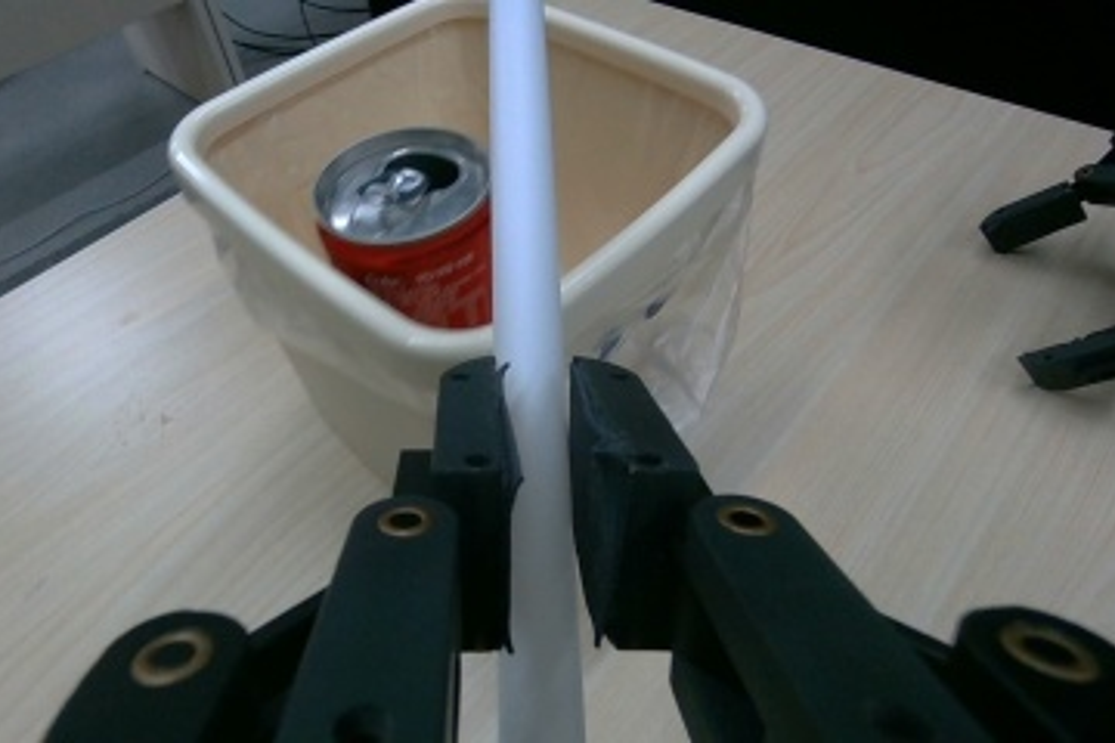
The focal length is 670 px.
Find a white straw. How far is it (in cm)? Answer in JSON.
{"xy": [518, 233], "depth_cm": 11.7}
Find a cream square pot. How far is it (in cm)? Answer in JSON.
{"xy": [376, 366], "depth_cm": 18.8}
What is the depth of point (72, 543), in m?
0.30
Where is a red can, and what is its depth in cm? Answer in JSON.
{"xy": [407, 218], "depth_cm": 19.0}
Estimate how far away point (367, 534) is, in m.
0.07
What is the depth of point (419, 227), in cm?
18.7
